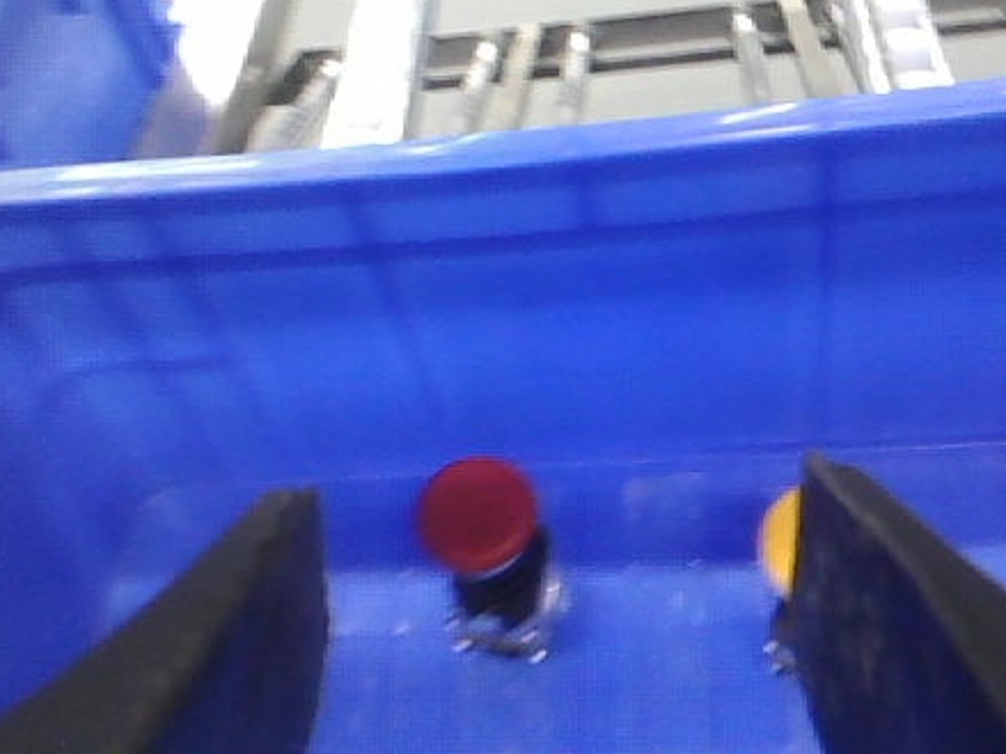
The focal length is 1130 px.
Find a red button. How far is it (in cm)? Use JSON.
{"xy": [477, 505], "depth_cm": 34.6}
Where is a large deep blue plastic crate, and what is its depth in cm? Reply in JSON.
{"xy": [991, 294], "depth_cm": 35.6}
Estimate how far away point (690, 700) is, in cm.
37.6
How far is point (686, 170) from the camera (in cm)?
32.0
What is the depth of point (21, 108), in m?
0.504
